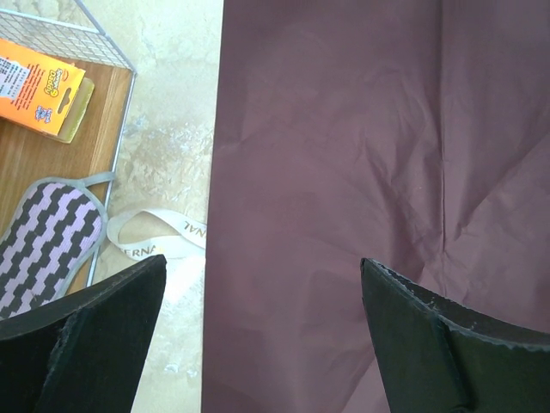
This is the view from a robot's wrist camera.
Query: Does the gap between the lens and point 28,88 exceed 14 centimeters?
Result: yes
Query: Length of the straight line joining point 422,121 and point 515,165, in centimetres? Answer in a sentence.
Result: Measured in 3D, the distance from point 422,121 to point 515,165 is 12.7 centimeters.
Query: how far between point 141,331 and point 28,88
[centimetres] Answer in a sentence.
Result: The distance of point 141,331 from point 28,88 is about 31.7 centimeters.
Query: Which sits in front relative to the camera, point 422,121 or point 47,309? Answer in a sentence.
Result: Measured from the camera, the closer of point 422,121 and point 47,309 is point 47,309.
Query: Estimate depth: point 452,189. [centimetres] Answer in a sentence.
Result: The depth of point 452,189 is 39.6 centimeters.
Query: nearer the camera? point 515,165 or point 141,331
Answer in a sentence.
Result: Out of point 515,165 and point 141,331, closest to the camera is point 141,331.
